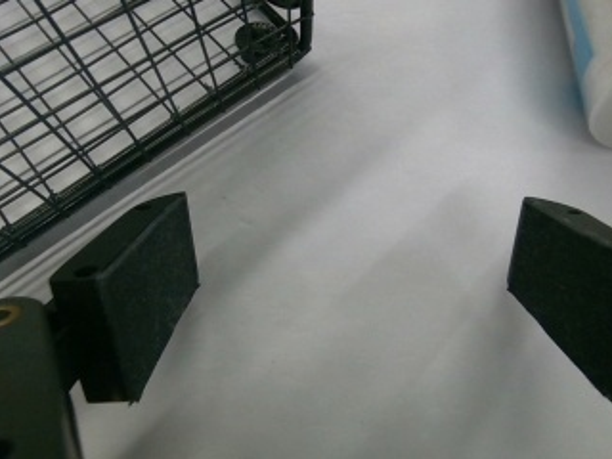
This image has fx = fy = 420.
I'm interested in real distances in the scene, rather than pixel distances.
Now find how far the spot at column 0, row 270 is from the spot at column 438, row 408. 12.5 cm
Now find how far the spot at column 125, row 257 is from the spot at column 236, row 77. 7.7 cm
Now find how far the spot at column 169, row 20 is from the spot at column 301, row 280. 9.9 cm
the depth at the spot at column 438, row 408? 10.6 cm
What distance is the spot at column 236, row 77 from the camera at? 12.9 cm
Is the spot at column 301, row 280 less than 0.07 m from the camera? no
